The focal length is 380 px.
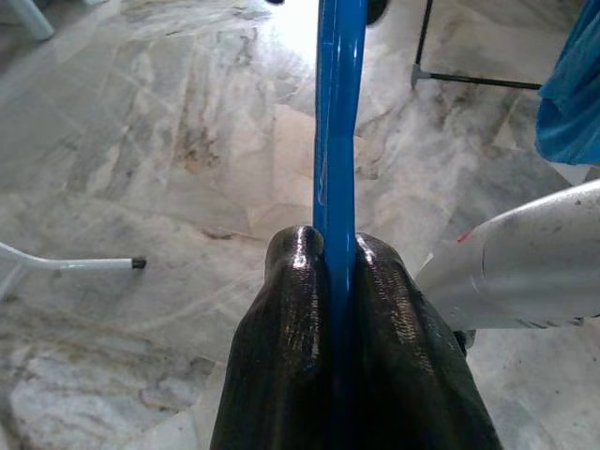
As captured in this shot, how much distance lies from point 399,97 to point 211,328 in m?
0.866

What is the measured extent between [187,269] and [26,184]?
0.567 meters

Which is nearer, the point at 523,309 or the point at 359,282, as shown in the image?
the point at 359,282

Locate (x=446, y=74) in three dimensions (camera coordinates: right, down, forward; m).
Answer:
(0.447, -0.463, 1.204)

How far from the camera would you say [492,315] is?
0.321 metres

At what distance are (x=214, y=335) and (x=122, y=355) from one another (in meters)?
0.196

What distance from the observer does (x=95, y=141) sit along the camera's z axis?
3.694 feet

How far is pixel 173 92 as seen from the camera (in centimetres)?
121.6

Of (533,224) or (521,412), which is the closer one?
(533,224)

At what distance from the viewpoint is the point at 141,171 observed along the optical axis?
1053 millimetres

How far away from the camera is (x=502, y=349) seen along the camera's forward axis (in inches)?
30.32

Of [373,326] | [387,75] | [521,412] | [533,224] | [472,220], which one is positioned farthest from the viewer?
[387,75]

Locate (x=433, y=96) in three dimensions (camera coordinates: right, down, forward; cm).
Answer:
(39.7, -38.6, 117.7)

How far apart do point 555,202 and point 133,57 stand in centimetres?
143.1

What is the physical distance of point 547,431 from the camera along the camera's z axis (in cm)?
69.4

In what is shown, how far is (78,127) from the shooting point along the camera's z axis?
116.0 cm

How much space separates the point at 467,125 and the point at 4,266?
1272mm

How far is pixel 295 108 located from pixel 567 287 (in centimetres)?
100.6

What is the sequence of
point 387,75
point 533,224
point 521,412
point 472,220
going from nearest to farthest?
point 533,224 → point 521,412 → point 472,220 → point 387,75

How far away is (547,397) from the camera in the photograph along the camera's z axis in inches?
28.43

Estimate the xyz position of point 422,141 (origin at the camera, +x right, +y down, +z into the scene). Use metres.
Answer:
(0.332, -0.227, 1.078)

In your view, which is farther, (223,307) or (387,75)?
(387,75)

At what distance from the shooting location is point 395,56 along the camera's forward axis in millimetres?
1281
